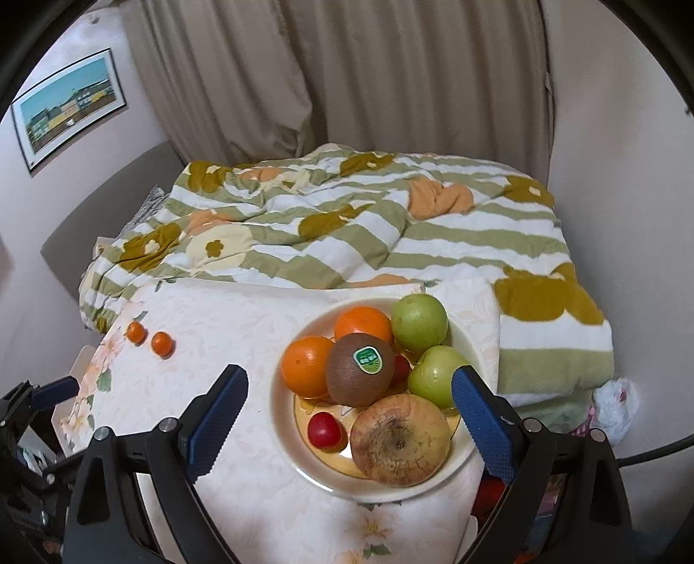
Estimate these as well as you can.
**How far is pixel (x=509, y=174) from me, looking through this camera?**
roughly 81.1 cm

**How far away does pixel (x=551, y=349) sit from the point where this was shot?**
roughly 32.5 cm

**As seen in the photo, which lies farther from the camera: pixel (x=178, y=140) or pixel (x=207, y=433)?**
pixel (x=178, y=140)

